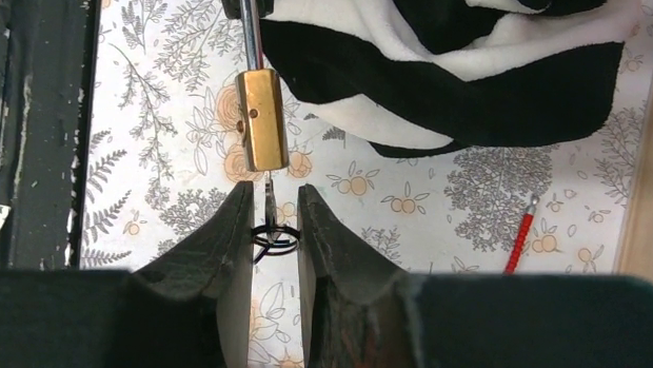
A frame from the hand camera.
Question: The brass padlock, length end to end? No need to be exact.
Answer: 1 inch.

